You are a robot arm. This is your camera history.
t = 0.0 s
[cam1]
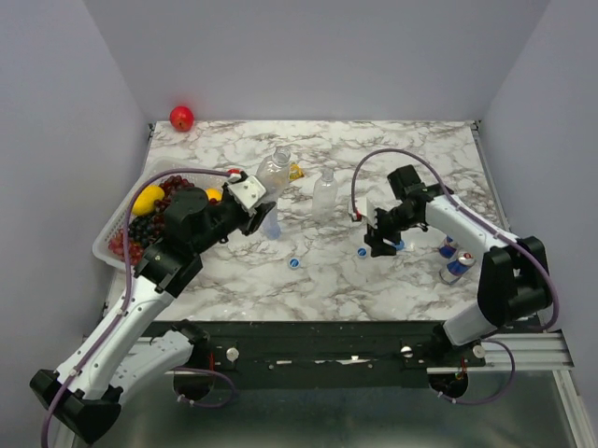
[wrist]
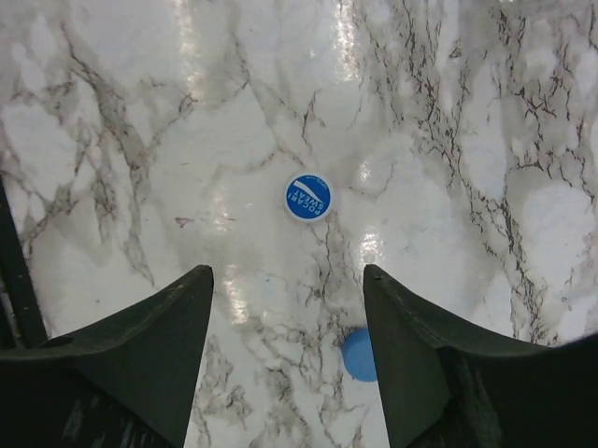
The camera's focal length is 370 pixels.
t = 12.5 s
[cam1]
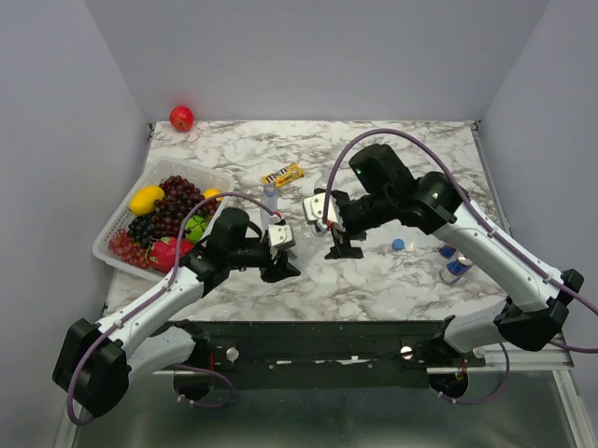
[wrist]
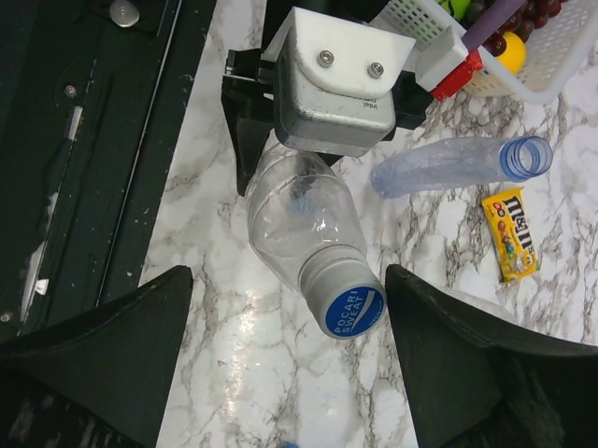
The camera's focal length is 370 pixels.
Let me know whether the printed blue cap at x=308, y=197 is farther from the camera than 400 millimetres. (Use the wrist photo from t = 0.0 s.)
no
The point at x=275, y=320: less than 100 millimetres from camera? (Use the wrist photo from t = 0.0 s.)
no
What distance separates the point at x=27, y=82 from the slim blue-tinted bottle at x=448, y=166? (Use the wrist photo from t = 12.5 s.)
around 426 millimetres
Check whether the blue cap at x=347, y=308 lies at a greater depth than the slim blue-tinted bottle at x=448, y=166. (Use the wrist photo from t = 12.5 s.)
no
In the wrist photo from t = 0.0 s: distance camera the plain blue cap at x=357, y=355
around 232 millimetres
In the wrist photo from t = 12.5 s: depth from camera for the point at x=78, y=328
around 85 millimetres
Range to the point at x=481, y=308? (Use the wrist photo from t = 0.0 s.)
around 232 millimetres
